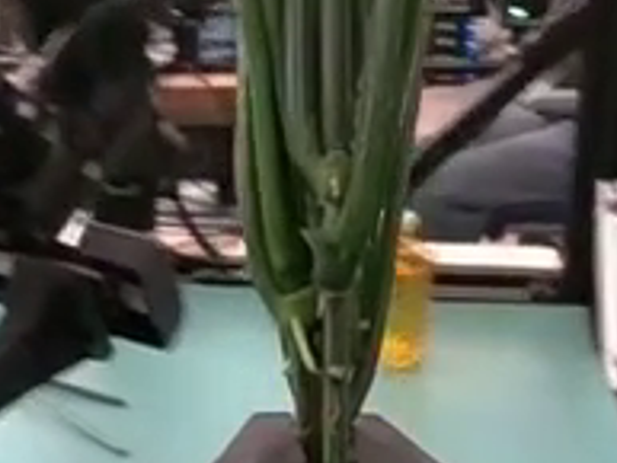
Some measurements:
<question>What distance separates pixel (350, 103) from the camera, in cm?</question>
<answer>The camera is separated from pixel (350, 103) by 9.7 cm.</answer>
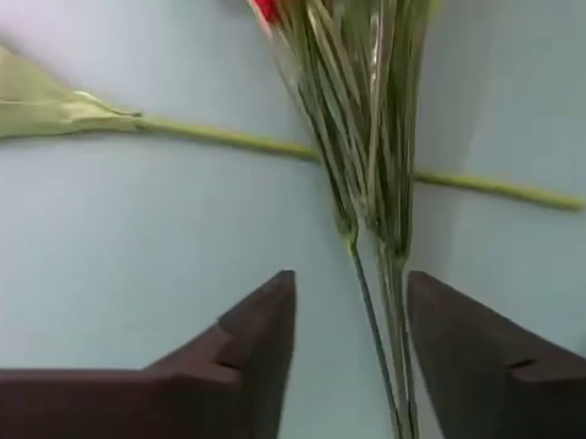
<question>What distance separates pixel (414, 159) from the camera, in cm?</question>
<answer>The camera is separated from pixel (414, 159) by 15.2 cm.</answer>
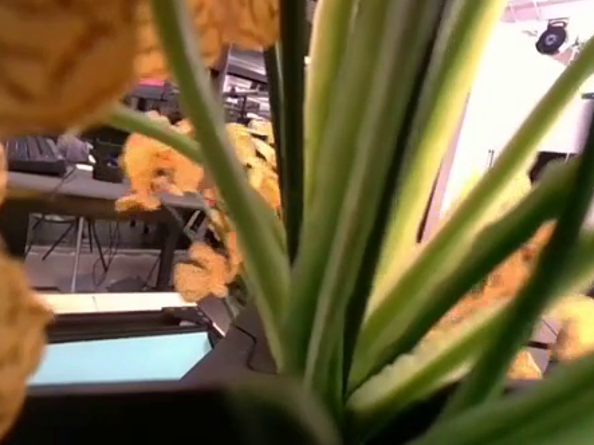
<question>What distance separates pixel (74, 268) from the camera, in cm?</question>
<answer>The camera is separated from pixel (74, 268) by 294.6 cm.</answer>
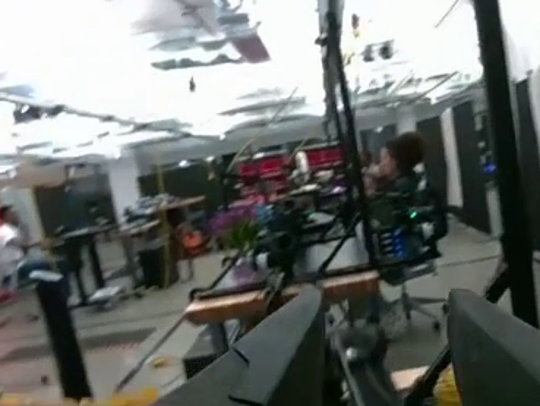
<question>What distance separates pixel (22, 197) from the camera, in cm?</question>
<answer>The camera is separated from pixel (22, 197) by 535.2 cm.</answer>
